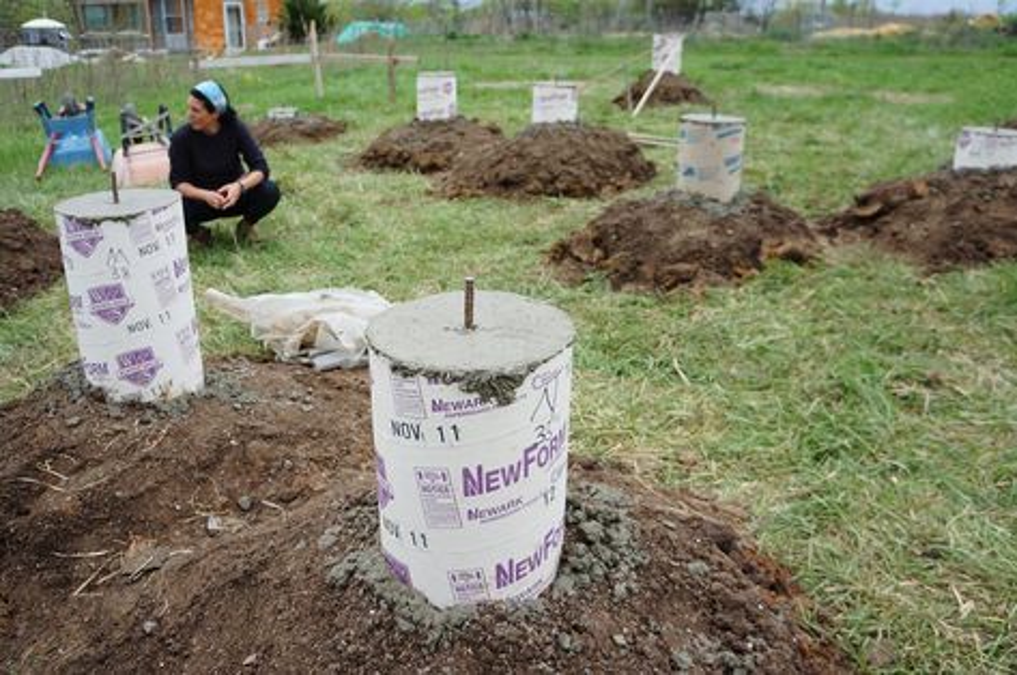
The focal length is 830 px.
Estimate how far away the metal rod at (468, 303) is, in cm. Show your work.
Opposite edges: (469, 277), (468, 330)
Actual size ~ 12.5 cm
Size in the image = sqrt((469 - 468)**2 + (330 - 277)**2) = 53 px
Depth = focal length * actual size / size in the image = 830 * 12.5 / 53 = 195.8 cm
